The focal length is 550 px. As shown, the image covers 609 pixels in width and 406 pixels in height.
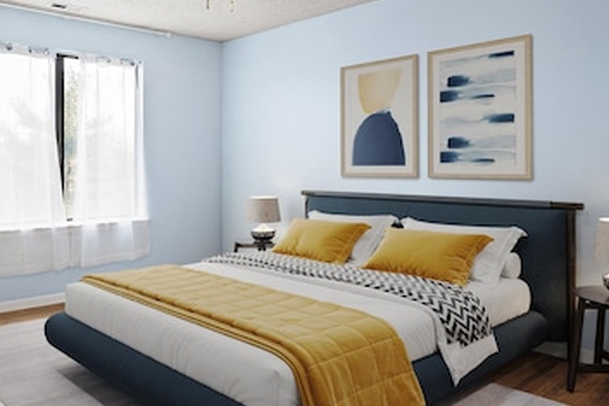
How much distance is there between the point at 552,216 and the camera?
3502 mm

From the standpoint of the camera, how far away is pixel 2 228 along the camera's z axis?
15.2 ft

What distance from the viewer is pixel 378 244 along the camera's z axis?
4.08 m

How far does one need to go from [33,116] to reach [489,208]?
12.7 feet

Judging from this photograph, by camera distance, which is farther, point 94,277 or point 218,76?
point 218,76

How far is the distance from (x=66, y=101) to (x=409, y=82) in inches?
123

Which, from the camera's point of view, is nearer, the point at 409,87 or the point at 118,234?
the point at 409,87

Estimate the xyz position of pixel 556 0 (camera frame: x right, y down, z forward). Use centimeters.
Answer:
(163, -131, 352)

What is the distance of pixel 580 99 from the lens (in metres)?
3.46

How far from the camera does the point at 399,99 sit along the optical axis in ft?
14.4

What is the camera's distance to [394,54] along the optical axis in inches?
174

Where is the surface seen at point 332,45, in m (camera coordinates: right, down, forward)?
(0.25, -1.43, 4.94)

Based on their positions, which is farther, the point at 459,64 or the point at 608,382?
the point at 459,64

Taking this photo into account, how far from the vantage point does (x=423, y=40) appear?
423 centimetres

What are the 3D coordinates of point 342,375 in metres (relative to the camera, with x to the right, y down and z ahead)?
(0.15, 0.68, 2.18)

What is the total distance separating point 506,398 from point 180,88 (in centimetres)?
434

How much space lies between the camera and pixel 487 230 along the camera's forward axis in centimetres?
364

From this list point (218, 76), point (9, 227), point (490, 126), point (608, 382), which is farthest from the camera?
point (218, 76)

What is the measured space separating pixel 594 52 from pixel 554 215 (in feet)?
3.40

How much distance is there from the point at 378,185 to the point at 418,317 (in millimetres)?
2065

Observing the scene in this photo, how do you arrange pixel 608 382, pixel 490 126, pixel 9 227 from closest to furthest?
1. pixel 608 382
2. pixel 490 126
3. pixel 9 227

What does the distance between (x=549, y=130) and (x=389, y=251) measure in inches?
52.1

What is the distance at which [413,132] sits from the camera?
171 inches
